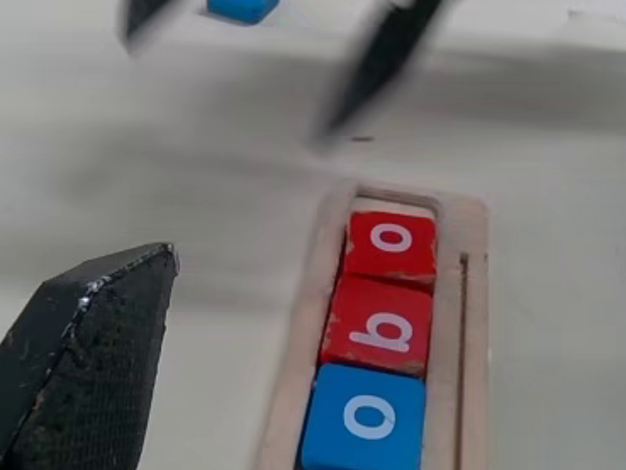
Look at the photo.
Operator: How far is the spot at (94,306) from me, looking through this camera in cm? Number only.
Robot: 7.5
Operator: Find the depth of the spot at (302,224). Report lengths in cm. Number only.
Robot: 23.9
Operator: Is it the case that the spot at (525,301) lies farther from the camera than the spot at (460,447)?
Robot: yes
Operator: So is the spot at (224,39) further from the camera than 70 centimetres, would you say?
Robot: no
